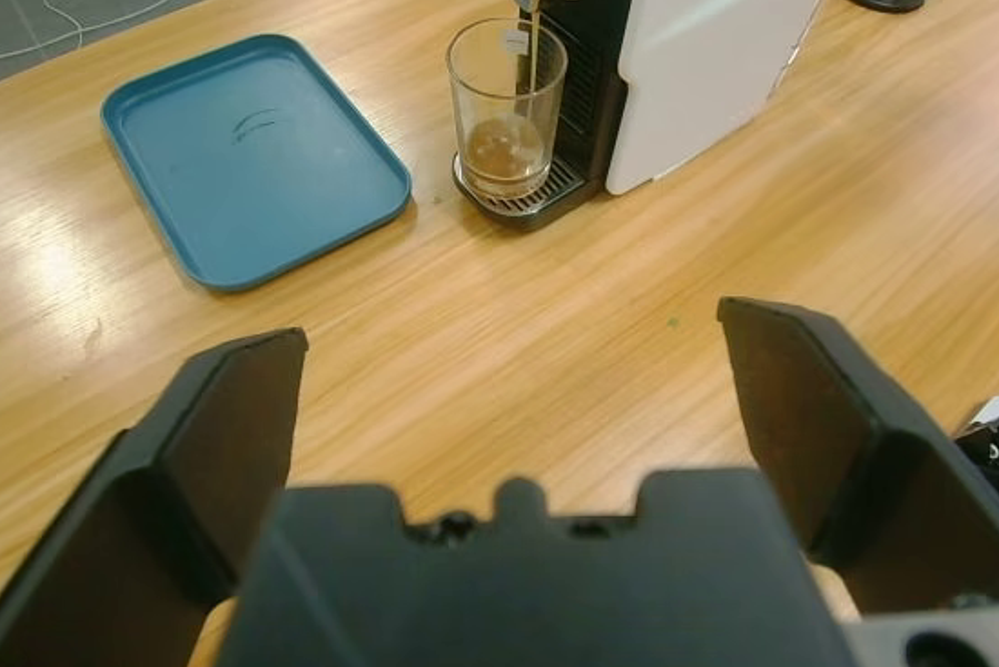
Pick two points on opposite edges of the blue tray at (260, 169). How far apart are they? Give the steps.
Real size ≈ 17.1 cm
Opposite edges: (149, 206), (350, 105)
Size in the image = sqrt((350 - 149)^2 + (206 - 105)^2) = 225 px
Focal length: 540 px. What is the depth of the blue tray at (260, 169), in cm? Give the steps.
Depth = focal length * real size / size in the image = 540 * 17.1 / 225 = 41.0 cm
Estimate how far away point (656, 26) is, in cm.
29.1
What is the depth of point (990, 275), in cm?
39.8
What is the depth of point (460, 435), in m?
0.328
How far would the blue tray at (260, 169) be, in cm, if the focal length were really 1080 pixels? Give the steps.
Depth = focal length * real size / size in the image = 1080 * 17.1 / 225 = 82.1 cm
